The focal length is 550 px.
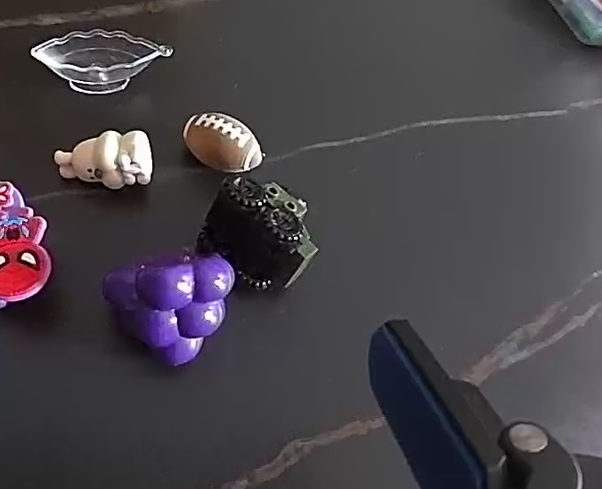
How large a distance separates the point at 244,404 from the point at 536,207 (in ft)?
0.529

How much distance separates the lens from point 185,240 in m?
0.194

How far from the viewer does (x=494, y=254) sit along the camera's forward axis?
0.732ft

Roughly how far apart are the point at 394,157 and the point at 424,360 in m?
0.146

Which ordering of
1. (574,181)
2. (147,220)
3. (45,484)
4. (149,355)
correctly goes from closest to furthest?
(45,484)
(149,355)
(147,220)
(574,181)

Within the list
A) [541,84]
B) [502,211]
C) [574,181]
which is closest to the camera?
[502,211]

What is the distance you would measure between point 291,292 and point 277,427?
1.91 inches

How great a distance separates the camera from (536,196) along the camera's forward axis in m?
0.245

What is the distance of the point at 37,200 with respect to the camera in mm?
186

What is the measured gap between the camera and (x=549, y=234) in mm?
236

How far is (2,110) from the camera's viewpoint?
200 mm

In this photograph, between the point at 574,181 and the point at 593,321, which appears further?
the point at 574,181

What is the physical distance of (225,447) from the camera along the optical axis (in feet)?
0.538

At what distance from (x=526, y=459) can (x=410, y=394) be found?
1.15 inches

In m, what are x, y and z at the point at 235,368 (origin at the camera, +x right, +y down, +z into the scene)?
(-0.020, 0.041, 0.177)

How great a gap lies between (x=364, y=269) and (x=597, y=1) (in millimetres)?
264

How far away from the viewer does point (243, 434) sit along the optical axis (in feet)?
0.549

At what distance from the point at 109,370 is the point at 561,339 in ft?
0.581

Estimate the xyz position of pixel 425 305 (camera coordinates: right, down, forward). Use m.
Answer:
(0.048, 0.024, 0.205)

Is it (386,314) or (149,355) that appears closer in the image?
(149,355)

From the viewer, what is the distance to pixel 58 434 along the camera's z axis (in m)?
0.152

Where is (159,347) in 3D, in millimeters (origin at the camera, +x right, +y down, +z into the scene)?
(-41, 31, 157)

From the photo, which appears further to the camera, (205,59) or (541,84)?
(541,84)
